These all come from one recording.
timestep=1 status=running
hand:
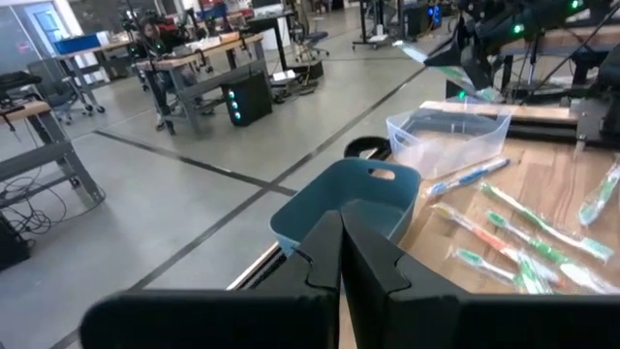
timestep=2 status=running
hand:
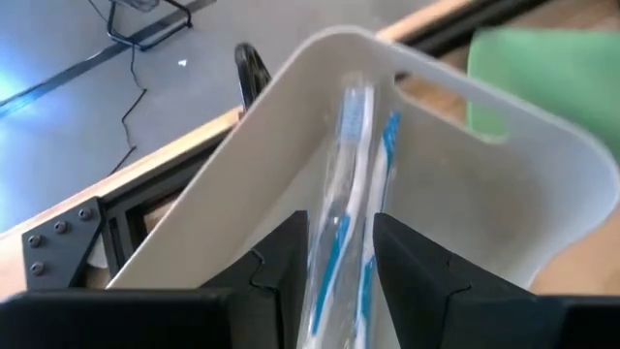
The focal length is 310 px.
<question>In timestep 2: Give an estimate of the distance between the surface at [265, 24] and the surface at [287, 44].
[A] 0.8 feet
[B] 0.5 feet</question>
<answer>B</answer>
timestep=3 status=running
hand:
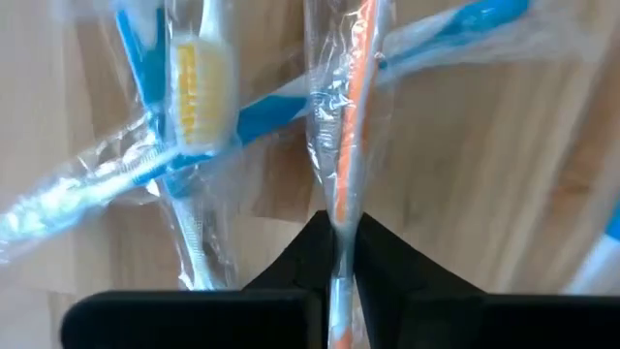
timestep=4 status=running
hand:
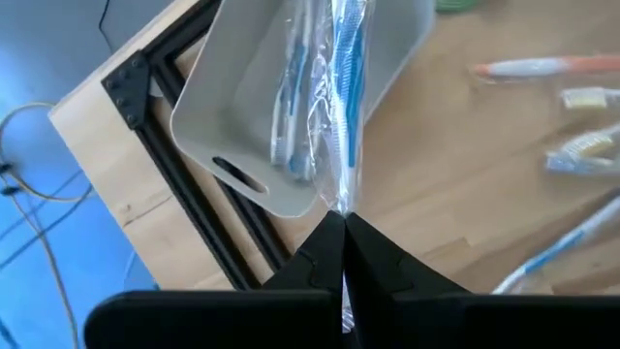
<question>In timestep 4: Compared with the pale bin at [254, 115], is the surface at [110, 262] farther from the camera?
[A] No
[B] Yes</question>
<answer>B</answer>
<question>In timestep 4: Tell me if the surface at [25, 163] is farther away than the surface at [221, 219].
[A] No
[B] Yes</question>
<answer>B</answer>
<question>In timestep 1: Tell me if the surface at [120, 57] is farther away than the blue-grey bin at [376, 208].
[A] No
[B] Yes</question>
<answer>B</answer>
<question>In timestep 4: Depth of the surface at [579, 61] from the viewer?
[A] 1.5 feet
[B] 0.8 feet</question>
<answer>B</answer>
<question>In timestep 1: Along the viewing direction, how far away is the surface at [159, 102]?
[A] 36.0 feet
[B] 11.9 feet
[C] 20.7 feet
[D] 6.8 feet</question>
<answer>B</answer>
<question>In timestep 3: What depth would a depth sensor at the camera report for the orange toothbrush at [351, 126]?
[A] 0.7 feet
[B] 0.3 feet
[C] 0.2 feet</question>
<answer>B</answer>
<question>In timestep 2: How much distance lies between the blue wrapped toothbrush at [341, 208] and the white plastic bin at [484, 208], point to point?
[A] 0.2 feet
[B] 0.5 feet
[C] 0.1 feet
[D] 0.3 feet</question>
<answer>D</answer>
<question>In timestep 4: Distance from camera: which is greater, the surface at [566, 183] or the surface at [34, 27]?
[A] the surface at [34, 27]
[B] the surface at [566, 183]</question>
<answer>A</answer>
